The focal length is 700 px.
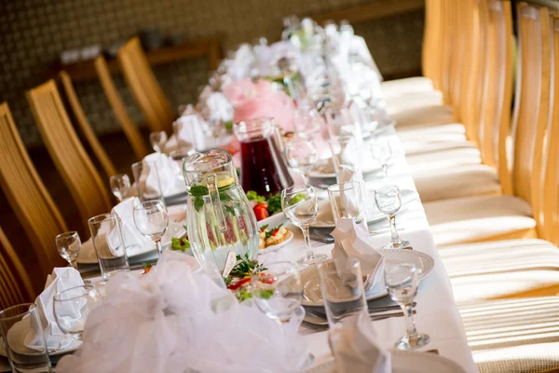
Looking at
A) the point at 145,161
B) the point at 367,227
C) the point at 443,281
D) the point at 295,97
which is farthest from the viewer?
the point at 295,97

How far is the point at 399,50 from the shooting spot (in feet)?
25.0

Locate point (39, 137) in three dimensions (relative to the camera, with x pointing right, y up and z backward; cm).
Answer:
(-278, 57, -815)

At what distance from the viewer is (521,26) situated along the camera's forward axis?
2580 millimetres

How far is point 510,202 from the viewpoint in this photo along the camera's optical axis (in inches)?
101

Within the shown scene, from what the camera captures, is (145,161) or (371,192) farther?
(145,161)

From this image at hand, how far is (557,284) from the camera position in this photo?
6.43 feet

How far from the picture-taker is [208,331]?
1095 mm

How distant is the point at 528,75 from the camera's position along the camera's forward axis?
2572mm

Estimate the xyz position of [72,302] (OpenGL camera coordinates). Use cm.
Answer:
(-37, -21, -126)

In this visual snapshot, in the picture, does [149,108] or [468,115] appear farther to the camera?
[149,108]

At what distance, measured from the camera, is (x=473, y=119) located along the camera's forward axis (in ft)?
12.0

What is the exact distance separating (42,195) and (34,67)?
5666 mm

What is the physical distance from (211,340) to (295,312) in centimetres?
15

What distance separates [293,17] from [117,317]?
675 centimetres

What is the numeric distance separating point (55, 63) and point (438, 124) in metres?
5.51

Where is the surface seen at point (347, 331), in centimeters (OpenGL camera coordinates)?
(10, -21, -102)

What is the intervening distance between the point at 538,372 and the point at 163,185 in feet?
4.21

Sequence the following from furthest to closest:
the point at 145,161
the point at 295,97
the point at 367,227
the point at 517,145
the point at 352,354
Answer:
the point at 295,97 → the point at 517,145 → the point at 145,161 → the point at 367,227 → the point at 352,354

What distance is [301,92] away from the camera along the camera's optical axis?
3322 millimetres

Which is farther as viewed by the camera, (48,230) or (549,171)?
(48,230)

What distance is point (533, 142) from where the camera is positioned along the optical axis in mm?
2510

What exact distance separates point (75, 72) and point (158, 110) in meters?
3.35
